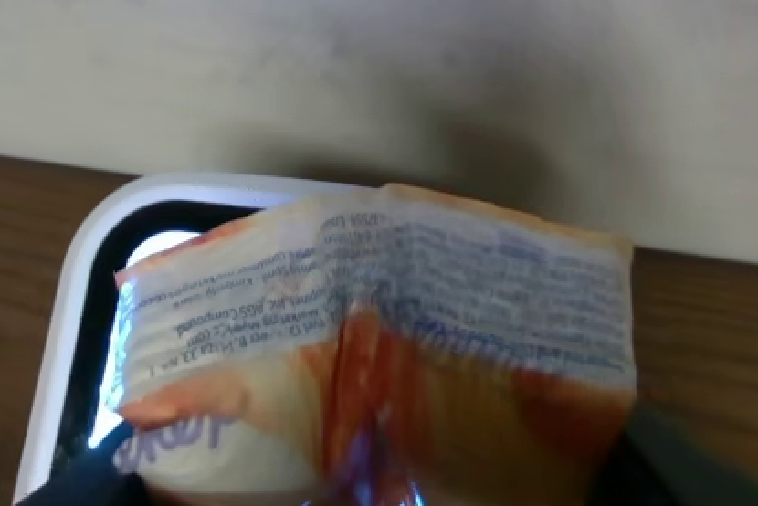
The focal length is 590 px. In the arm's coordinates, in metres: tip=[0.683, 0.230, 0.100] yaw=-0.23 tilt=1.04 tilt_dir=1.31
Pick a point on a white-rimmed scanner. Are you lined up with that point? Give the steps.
White-rimmed scanner: pixel (86, 282)
Spot straight below the gripper: (371, 396)
Error right in the picture ≈ -0.052 m
Error up in the picture ≈ 0.021 m
Picture right, in the arm's axes = (cos(yaw), sin(yaw)) = (cos(-0.23), sin(-0.23)) = (0.974, -0.228)
Picture up, in the arm's axes = (-sin(yaw), cos(yaw)) = (0.228, 0.974)
Move = error right * picture right + error up * picture up = -0.052 * (0.974, -0.228) + 0.021 * (0.228, 0.974) = (-0.046, 0.032) m
New position = tip + move = (0.683, 0.230) + (-0.046, 0.032) = (0.637, 0.262) m
Distance to move = sqrt((-0.046)^2 + 0.032^2) = 0.056 m
Lined up (within 0.02 m)? 0.056 >= 0.02, so no
